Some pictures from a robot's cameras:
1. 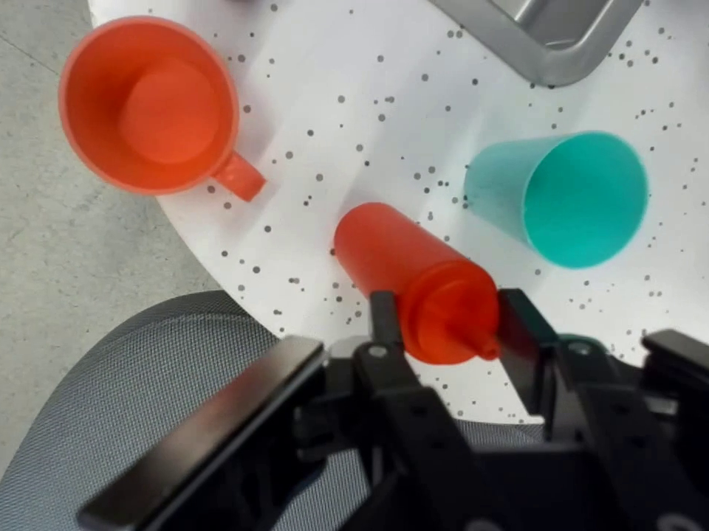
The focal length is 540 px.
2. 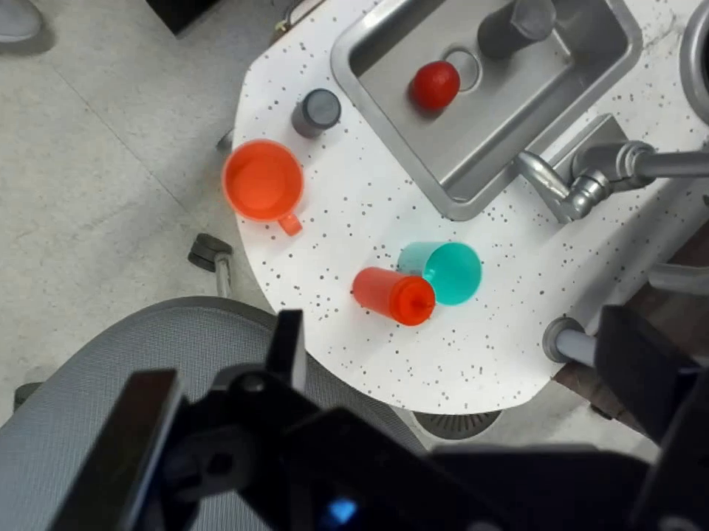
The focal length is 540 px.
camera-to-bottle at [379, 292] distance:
393 mm
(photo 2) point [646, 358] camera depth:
126 mm
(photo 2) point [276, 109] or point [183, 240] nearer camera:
Point [276, 109]
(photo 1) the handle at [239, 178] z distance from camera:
202 mm
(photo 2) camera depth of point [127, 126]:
902 mm
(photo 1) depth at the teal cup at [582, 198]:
202 mm
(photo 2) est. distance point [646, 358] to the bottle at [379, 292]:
271 mm
